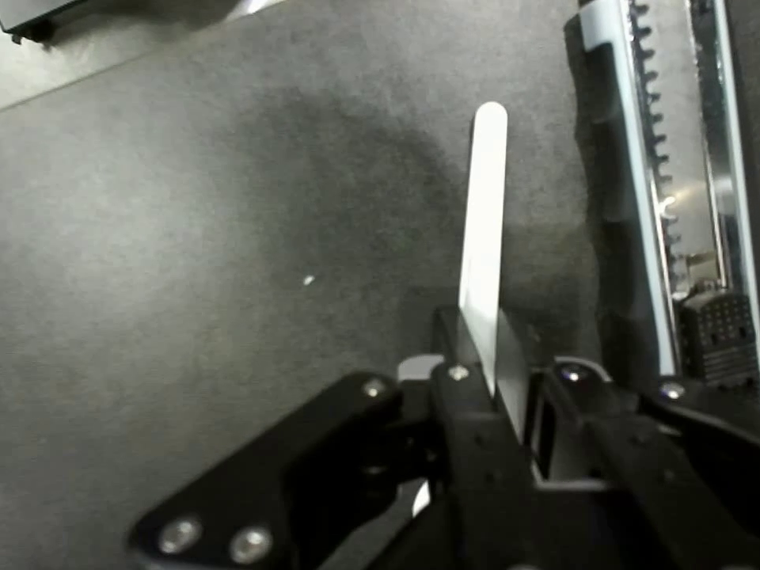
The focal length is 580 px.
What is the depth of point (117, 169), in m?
0.161
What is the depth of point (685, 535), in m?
0.074
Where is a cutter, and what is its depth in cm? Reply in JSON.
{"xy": [687, 182], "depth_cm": 14.1}
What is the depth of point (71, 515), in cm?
18.8
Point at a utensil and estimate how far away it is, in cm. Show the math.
Pixel: (484, 182)
Edge pixels: (463, 245), (501, 247)
Size in pixels = √((501 - 463)² + (247 - 245)²) = 38 px
Actual size ≈ 1.1 cm
Depth = focal length × actual size / size in pixels = 580 × 1.1 / 38 = 16.8 cm
